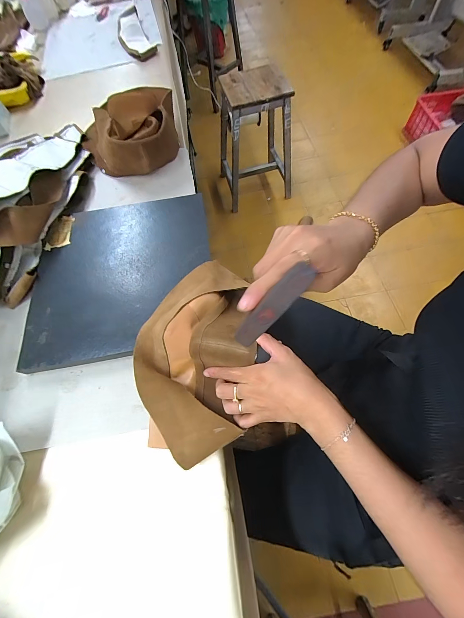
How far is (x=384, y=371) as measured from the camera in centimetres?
38.3

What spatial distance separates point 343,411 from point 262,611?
92.7 centimetres

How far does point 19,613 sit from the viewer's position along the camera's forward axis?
289 mm

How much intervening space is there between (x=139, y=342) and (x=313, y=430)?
0.256 metres

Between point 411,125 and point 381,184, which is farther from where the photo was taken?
point 411,125

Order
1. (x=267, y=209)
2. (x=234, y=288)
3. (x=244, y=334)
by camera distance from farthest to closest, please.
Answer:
(x=267, y=209) → (x=234, y=288) → (x=244, y=334)

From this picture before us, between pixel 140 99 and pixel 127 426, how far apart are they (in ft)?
2.100

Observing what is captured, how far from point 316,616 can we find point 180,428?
0.941m

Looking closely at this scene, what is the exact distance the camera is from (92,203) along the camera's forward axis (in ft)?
1.831

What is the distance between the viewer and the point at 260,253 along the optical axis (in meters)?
1.354

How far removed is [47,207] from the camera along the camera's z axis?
0.465m

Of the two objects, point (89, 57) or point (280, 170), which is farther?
point (280, 170)

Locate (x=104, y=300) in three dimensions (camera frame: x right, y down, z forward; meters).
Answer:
(-0.209, -0.014, 0.426)

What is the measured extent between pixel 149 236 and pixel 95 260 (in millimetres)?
103

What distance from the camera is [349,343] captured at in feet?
1.707

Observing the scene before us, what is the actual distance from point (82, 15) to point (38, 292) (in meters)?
1.212

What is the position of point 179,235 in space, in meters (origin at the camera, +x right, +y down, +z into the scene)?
(-0.095, -0.135, 0.475)

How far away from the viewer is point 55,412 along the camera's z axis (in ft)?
1.204

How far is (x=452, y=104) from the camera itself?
147.6 cm

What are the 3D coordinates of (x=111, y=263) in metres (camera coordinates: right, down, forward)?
(-0.209, -0.079, 0.453)

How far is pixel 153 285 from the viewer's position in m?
0.429

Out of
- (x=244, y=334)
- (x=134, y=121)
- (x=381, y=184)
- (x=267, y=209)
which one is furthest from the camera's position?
(x=267, y=209)

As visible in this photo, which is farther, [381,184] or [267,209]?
[267,209]
